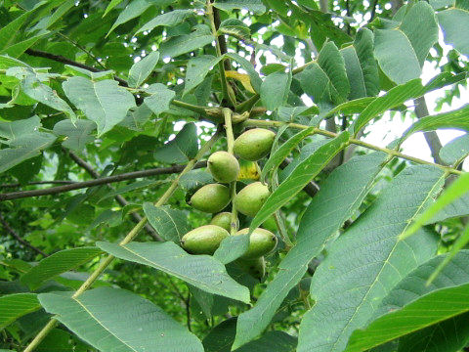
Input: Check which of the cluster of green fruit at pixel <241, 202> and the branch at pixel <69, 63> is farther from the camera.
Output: I think the branch.
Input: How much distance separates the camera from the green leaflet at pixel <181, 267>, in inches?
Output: The depth is 27.9 in.
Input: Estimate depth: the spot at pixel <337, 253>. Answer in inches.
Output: The spot at pixel <337, 253> sits about 26.2 in away.
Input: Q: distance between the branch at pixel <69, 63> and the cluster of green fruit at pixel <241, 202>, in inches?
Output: Straight line: 15.3 in.
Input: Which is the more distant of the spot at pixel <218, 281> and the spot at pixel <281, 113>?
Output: I think the spot at pixel <281, 113>.
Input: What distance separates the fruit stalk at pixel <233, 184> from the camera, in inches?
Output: It's 33.8 in away.
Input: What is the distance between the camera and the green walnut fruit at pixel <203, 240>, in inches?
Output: Somewhere near 30.7 in.
